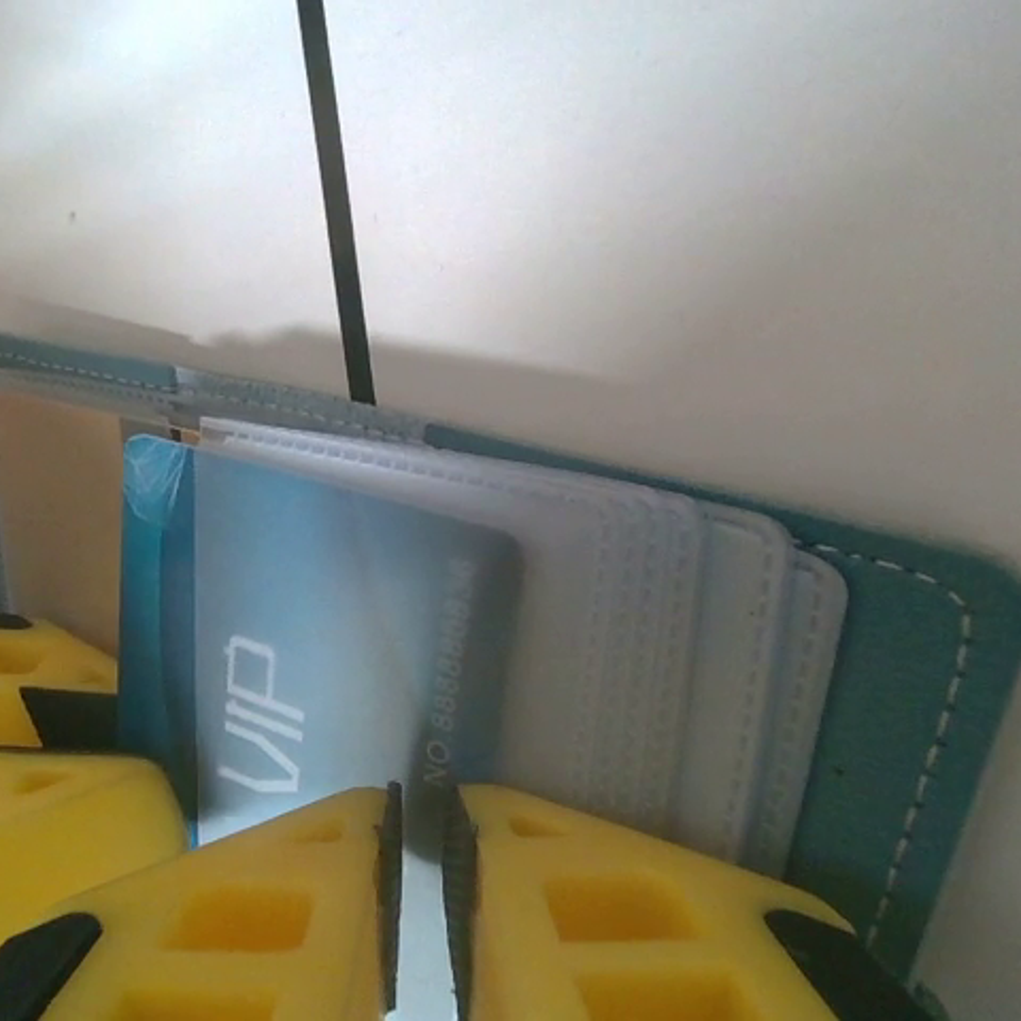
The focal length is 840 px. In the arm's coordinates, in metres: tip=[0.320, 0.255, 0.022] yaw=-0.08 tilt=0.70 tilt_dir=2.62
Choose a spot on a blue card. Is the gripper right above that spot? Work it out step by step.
Blue card: at (328, 660)
Spot straight below the gripper: (430, 829)
Gap right in the picture ≈ -0.011 m
Gap up in the picture ≈ 0.018 m
Picture right, in the arm's axes = (cos(yaw), sin(yaw)) = (cos(-0.08), sin(-0.08)) = (0.997, -0.080)
Picture up, in the arm's axes = (-sin(yaw), cos(yaw)) = (0.080, 0.997)
Move = gap right * picture right + gap up * picture up = -0.011 * (0.997, -0.080) + 0.018 * (0.080, 0.997) = (-0.010, 0.019) m
New position = tip + move = (0.320, 0.255) + (-0.010, 0.019) = (0.310, 0.274) m
Length of the move = sqrt((-0.010)^2 + 0.019^2) = 0.021 m
Lined up (within 0.02 m)? 0.021 >= 0.02, so no
